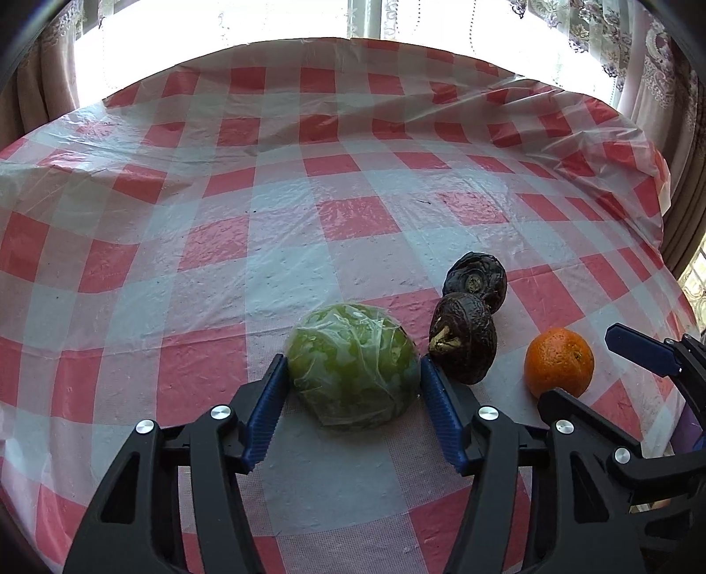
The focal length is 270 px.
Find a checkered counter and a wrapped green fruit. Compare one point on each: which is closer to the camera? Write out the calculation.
Checkered counter: pixel (221, 221), depth ≈ 20.7 cm
Wrapped green fruit: pixel (353, 364), depth ≈ 9.7 cm
Depths: 9.7 < 20.7
Closer to the camera: wrapped green fruit
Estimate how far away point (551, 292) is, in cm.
16.4
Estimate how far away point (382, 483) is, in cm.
9.4
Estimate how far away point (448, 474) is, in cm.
9.5
